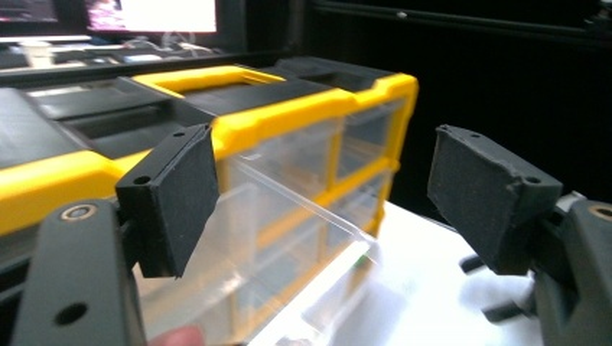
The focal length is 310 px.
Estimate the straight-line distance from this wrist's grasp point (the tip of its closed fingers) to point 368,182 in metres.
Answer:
0.264

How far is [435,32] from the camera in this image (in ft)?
3.820

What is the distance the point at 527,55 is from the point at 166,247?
126.1cm

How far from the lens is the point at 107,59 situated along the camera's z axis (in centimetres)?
133.3

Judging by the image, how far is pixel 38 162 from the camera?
124 millimetres

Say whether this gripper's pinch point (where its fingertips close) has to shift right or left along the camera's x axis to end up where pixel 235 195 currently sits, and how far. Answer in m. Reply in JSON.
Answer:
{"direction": "left", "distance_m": 0.043}

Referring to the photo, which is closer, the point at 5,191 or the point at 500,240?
the point at 500,240

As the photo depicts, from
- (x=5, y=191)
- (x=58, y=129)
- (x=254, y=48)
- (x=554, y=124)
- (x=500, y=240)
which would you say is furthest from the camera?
(x=254, y=48)

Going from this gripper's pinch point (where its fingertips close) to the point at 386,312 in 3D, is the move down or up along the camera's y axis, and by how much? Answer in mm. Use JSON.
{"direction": "down", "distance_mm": 204}

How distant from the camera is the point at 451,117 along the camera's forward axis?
120.5 cm

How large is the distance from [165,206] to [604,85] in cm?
126.9

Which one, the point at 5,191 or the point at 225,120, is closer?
the point at 5,191

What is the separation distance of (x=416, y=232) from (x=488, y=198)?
0.568 meters

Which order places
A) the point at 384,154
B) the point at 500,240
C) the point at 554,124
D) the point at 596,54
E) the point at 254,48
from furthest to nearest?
the point at 254,48
the point at 554,124
the point at 596,54
the point at 384,154
the point at 500,240

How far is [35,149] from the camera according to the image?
0.439 ft

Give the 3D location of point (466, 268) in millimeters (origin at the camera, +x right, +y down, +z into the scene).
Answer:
(247, 147, 476)

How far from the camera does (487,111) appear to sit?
1.123m

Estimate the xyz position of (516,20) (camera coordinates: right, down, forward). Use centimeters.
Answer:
(67.5, -48.9, 99.6)

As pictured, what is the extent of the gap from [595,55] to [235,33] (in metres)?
1.448

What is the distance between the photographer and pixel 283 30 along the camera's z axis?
151.1cm

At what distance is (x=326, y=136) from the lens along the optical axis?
250 mm

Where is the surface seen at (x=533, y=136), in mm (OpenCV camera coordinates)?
(775, -125, 1057)

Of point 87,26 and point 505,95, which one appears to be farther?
point 87,26

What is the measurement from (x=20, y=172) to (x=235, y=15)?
5.518ft

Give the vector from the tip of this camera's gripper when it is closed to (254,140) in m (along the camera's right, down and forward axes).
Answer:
(-0.036, -0.015, 0.084)

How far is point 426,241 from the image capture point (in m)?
0.597

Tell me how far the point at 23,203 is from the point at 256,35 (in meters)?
1.646
